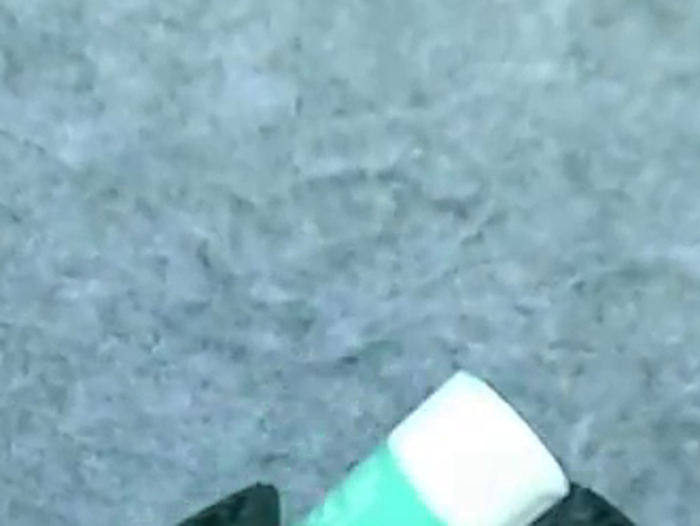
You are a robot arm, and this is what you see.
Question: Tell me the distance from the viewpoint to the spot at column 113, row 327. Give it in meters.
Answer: 0.135 meters.

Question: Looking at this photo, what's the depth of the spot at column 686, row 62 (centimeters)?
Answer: 11.9 centimeters.

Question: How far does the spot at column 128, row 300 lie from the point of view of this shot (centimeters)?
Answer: 13.4 centimeters.

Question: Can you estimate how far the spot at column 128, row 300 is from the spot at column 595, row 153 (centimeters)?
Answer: 6.6 centimeters.

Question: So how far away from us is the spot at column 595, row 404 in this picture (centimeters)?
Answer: 12.3 centimeters.

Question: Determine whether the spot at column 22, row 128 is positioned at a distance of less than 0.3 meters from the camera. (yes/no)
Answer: Yes.

